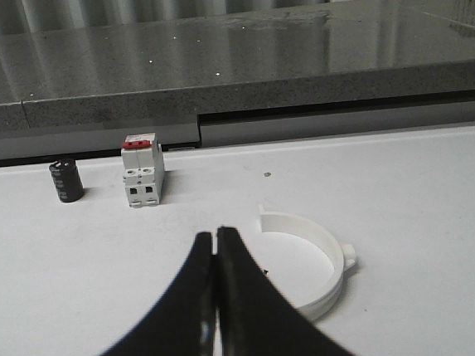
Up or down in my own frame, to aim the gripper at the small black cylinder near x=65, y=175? down
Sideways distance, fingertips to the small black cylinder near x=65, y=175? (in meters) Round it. 0.18 m to the left
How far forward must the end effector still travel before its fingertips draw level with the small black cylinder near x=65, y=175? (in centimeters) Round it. 34 cm
